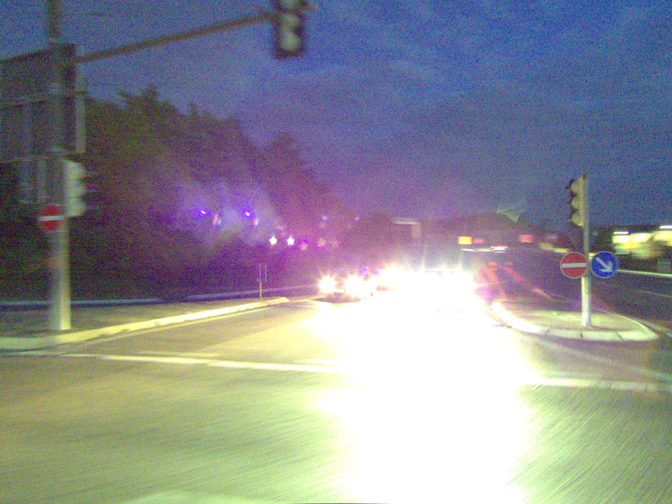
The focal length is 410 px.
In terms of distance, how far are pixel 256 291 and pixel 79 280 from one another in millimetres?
9613

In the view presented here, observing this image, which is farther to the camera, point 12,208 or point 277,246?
point 277,246

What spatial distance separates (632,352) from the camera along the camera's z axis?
724cm

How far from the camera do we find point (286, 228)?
3811 cm

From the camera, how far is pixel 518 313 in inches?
472

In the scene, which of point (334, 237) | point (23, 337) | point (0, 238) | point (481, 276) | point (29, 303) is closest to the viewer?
point (23, 337)

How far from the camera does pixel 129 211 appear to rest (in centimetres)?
2551

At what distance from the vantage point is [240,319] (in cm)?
1159

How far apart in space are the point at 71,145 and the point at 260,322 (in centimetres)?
588

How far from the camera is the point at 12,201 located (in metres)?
21.2

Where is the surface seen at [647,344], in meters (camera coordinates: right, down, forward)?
(6.18, 1.76, 8.11)

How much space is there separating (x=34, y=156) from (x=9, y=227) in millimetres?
19816

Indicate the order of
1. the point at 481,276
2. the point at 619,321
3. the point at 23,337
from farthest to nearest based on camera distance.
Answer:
the point at 481,276 → the point at 619,321 → the point at 23,337

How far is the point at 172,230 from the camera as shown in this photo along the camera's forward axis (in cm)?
2816

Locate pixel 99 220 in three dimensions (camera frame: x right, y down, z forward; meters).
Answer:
(-14.26, -1.80, 25.10)

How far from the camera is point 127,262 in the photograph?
24.5m

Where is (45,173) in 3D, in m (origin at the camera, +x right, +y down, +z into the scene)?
(-6.31, -1.63, 9.08)

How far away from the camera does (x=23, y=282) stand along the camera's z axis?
22294mm

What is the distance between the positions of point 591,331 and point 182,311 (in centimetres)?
1058

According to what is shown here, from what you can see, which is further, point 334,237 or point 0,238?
point 334,237

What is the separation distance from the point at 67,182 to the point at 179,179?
21837 mm

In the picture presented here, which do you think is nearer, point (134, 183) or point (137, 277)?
point (137, 277)

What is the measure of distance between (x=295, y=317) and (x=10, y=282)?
18745 millimetres
